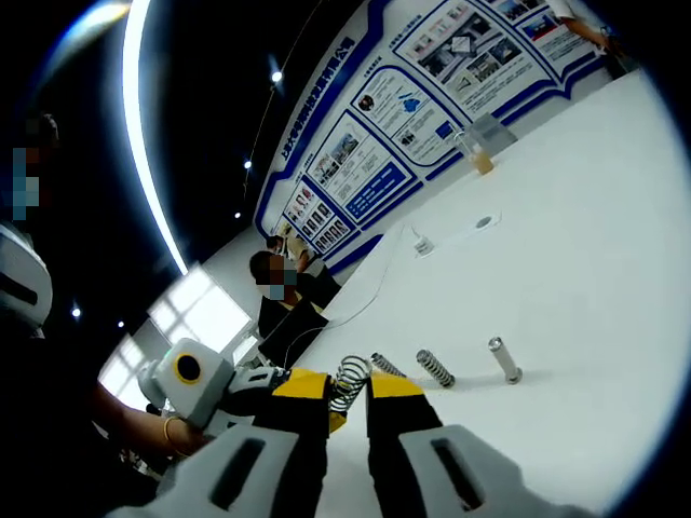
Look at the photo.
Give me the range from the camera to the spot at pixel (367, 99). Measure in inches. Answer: The camera sees the spot at pixel (367, 99) at a depth of 72.2 in.
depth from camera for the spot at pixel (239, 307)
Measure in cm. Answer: The range from the camera to the spot at pixel (239, 307) is 440.0 cm.
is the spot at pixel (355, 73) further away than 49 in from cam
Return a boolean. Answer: True
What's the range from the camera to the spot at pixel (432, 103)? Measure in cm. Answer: From where the picture was taken, the spot at pixel (432, 103) is about 155.5 cm away.
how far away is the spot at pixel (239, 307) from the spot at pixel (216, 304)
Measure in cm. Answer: distance from the spot at pixel (216, 304) to the spot at pixel (239, 307) is roughly 51.0 cm
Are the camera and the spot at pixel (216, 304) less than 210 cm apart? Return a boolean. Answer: False
